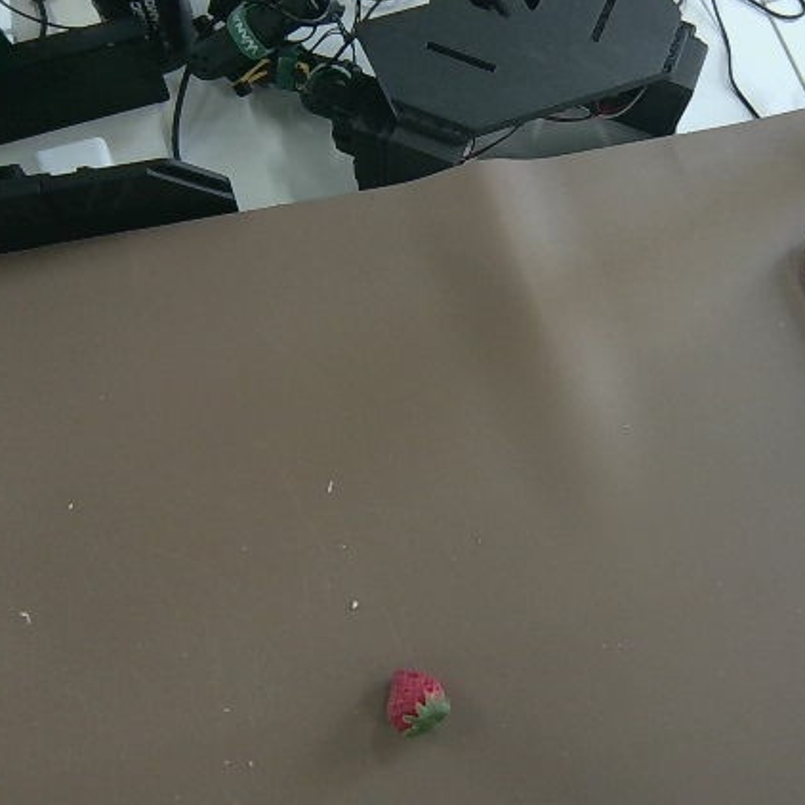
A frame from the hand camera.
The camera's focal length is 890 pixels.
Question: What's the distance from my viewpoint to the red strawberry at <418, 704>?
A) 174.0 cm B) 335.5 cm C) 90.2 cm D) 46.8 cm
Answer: D

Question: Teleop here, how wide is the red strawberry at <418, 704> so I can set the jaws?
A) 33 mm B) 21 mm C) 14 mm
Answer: A

